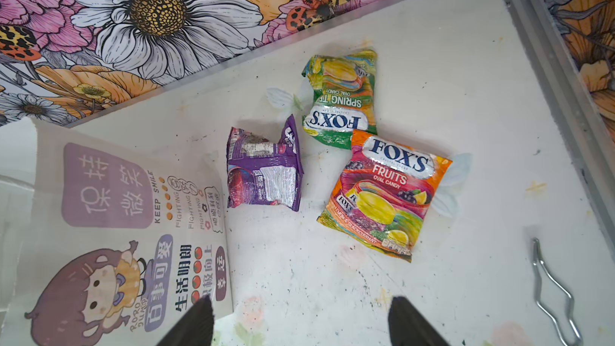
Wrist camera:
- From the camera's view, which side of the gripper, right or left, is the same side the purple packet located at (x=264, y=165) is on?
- left
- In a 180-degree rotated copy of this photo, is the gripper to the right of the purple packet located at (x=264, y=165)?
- no
